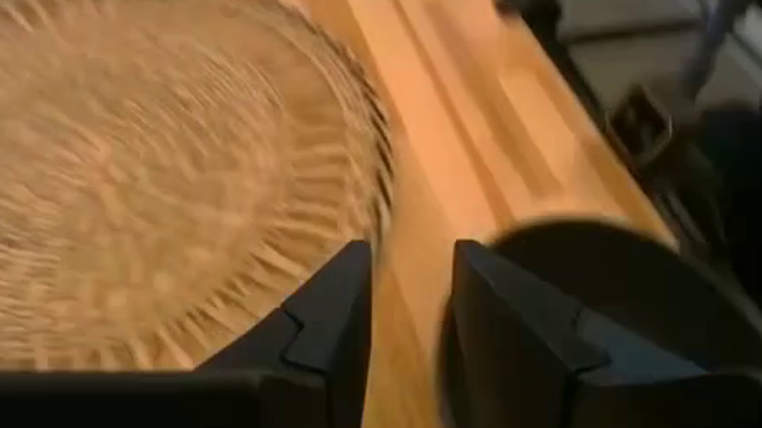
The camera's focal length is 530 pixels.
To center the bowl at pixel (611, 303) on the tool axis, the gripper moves 12.7 cm to the right and 11.5 cm down.
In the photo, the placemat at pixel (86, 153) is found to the left of the gripper.
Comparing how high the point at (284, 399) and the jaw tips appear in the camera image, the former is lower.
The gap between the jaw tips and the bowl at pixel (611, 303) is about 23.4 cm.
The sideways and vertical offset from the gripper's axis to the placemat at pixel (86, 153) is 18.7 cm to the left and 4.5 cm down.
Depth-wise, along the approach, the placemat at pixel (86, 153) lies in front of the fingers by 21.9 cm.
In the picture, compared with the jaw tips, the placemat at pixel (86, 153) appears higher.
